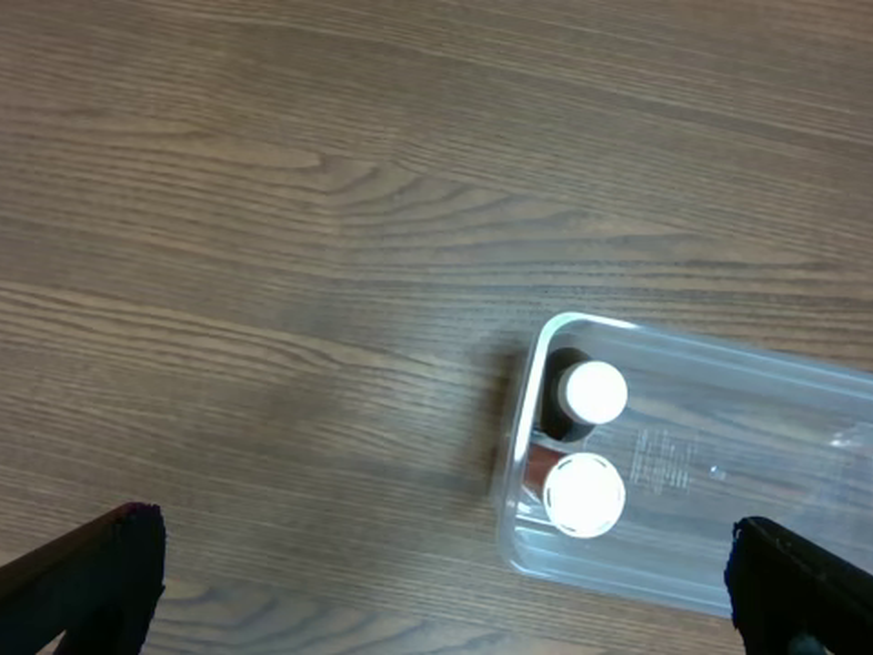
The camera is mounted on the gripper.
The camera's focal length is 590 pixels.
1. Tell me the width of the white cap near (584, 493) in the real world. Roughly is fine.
3 cm
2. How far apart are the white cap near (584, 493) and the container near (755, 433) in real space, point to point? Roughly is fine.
22 cm
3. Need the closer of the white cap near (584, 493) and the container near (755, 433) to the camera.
The white cap
